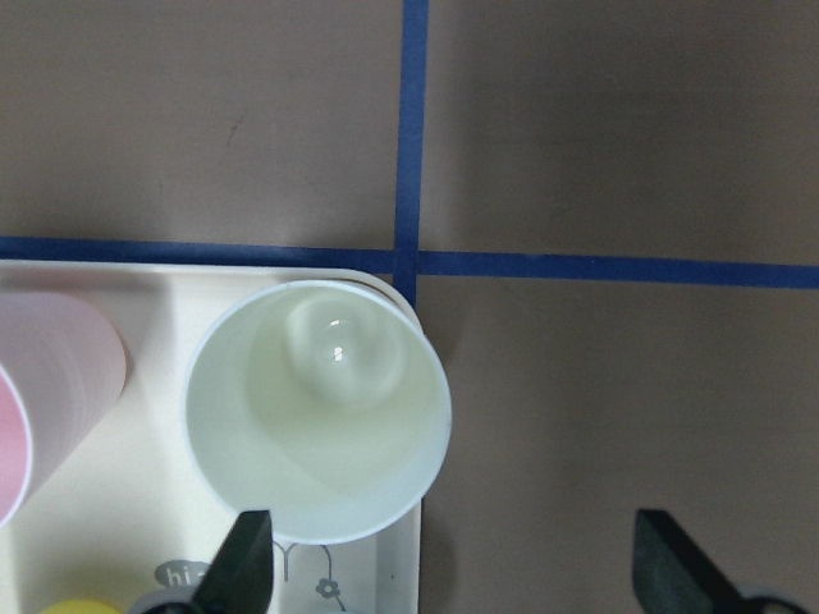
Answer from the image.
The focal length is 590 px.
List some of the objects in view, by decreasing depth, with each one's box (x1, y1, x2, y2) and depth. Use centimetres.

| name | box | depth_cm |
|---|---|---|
| white tray | [0, 260, 420, 614] | 26.1 |
| white cup | [184, 280, 452, 544] | 25.4 |
| white cup | [0, 292, 125, 526] | 19.5 |

